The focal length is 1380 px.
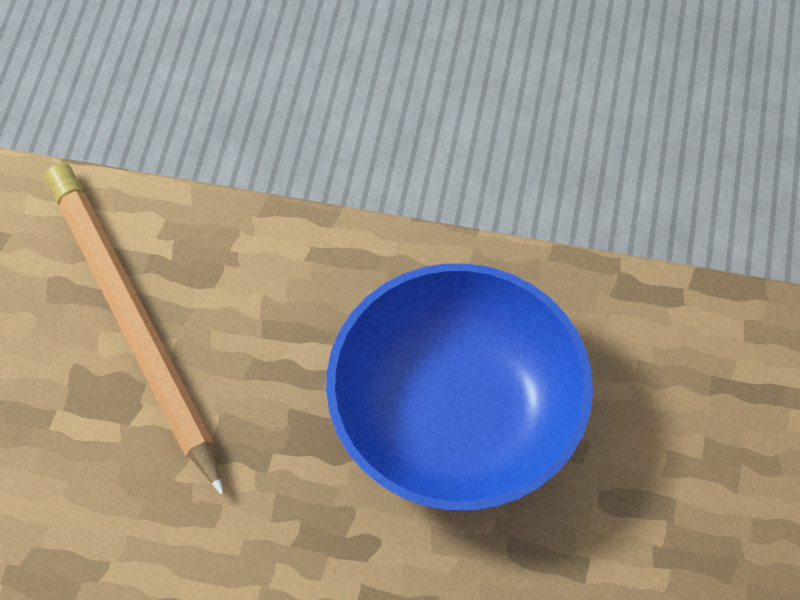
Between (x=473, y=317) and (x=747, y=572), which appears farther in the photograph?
(x=473, y=317)

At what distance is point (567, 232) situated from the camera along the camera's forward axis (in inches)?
61.21

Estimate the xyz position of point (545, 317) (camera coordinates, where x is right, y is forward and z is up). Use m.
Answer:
(0.050, 0.479, -0.006)

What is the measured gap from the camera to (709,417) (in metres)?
0.49

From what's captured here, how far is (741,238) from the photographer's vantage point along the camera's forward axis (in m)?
1.55

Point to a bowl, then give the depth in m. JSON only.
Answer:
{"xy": [459, 386], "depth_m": 0.487}

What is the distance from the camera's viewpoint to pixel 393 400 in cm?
48.5

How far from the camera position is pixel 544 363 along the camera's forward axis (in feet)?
1.58

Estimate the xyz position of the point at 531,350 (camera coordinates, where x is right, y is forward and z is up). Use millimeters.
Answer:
(46, 486, -18)

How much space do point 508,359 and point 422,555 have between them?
0.08 meters

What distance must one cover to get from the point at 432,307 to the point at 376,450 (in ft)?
0.18

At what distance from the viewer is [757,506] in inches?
18.58

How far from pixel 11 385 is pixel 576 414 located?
7.87 inches

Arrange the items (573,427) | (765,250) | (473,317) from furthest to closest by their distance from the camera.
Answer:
1. (765,250)
2. (473,317)
3. (573,427)

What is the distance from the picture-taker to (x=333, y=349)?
468 millimetres

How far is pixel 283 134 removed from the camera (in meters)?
1.61
